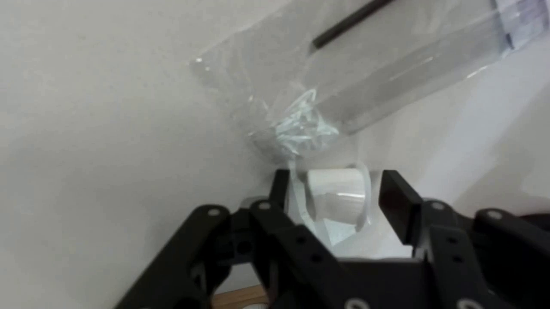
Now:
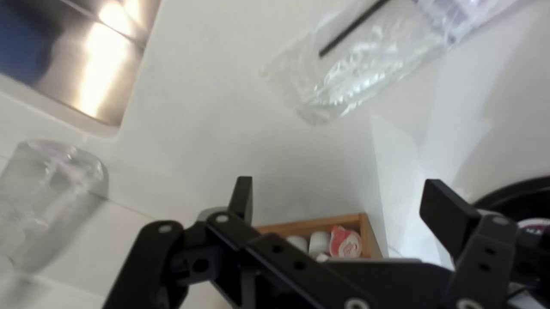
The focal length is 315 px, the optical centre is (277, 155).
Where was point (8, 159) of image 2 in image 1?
out of view
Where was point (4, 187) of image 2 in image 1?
out of view
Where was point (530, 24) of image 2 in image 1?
out of view
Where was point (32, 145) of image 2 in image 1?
out of view
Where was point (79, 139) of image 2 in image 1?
out of view
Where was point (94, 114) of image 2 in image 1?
out of view
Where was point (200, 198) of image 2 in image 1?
[51, 286]
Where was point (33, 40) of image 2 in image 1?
out of view
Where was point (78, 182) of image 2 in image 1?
out of view
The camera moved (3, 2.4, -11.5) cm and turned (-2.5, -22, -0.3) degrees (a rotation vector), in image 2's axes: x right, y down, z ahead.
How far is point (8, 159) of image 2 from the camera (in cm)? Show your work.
Same point in image 1: out of view, so can't triangulate
Estimated depth: about 34.8 cm
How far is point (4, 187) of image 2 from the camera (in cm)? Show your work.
Same point in image 1: out of view, so can't triangulate
Estimated depth: about 36.0 cm
